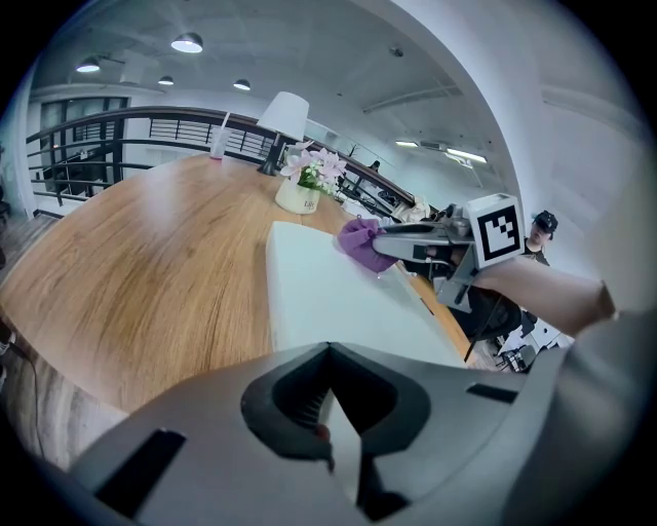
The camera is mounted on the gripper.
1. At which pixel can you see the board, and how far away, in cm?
(329,292), 16 cm
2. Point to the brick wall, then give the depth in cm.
I don't see a brick wall.
